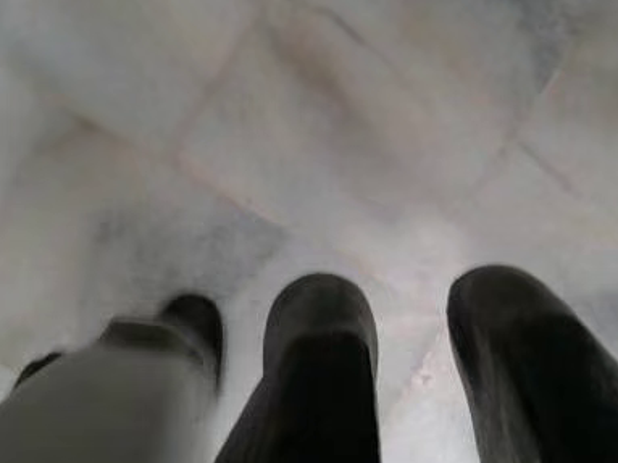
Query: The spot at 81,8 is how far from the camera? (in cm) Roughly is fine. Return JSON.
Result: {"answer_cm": 63}
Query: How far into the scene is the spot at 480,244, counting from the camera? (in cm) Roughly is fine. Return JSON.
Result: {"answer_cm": 64}
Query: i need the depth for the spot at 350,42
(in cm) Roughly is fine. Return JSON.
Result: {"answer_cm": 64}
